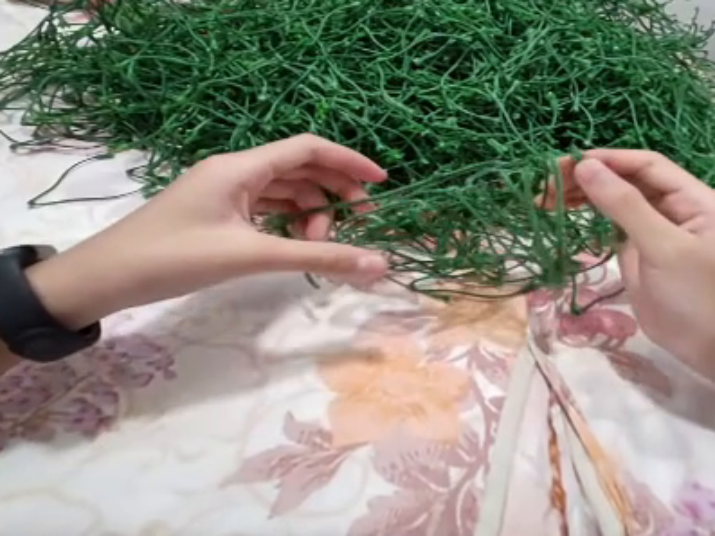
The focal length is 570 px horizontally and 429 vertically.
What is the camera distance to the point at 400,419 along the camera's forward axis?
252 mm

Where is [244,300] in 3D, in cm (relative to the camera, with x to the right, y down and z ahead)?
(-5.5, 1.8, 29.9)

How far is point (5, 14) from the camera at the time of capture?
21.38 inches

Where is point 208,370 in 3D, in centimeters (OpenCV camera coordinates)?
(-6.3, 5.6, 27.4)

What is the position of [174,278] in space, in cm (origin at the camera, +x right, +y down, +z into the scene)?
(-6.2, 0.3, 20.8)

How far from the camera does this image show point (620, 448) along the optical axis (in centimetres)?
24.4

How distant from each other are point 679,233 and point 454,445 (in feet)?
0.464

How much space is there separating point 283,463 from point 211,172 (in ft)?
0.483

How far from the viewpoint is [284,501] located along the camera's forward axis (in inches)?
9.26

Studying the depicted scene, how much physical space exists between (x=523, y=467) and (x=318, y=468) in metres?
0.078

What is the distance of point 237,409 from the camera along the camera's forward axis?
10.21 inches

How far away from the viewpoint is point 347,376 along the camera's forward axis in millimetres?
270

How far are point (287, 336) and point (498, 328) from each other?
0.330 feet

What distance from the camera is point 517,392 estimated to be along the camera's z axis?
0.259 meters

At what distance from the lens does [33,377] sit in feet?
0.883

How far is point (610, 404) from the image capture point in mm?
257

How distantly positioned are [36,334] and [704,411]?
26.7cm
